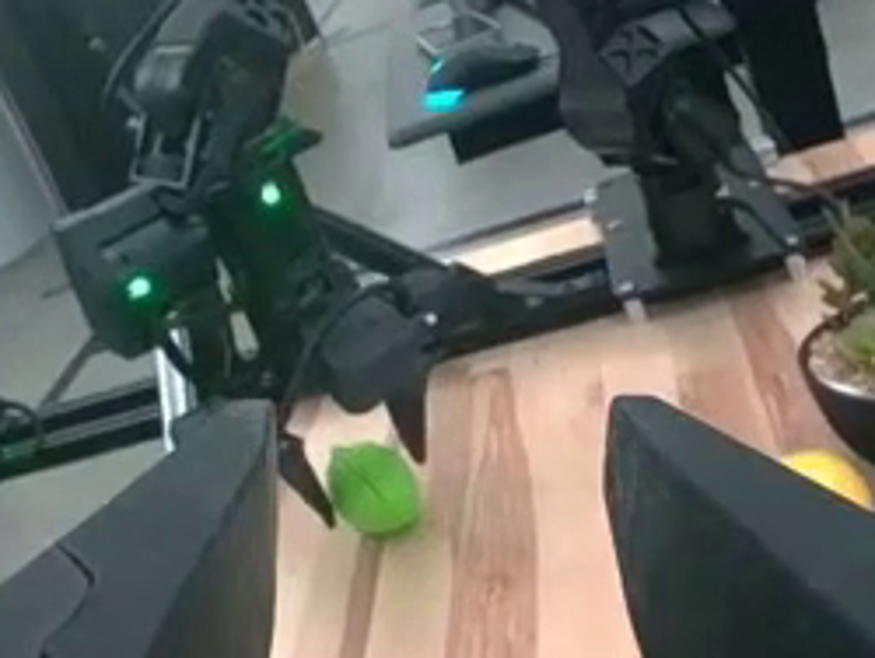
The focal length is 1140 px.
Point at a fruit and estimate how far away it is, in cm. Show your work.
Pixel: (372, 488)
Opposite edges: (372, 442), (372, 537)
Size in pixels = 537 - 442 = 95 px
Physical size ~ 5.2 cm
Distance = focal length * physical size / size in pixels = 1140 * 5.2 / 95 = 62.4 cm
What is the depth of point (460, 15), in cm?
141.5
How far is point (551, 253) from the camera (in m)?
0.883
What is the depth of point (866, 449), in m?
0.527
